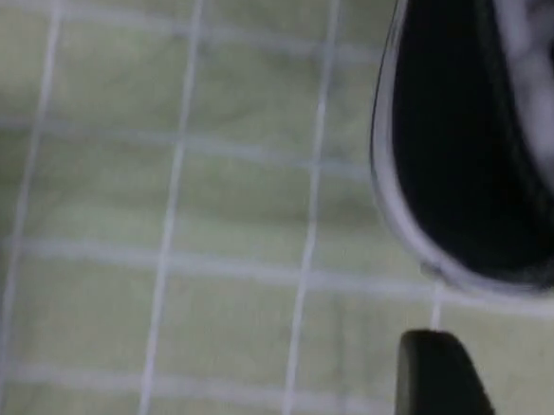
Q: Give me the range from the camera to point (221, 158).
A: approximately 299 millimetres
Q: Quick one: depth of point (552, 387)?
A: approximately 311 millimetres
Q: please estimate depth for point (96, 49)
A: approximately 295 millimetres
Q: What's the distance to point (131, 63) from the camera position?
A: approximately 296 millimetres
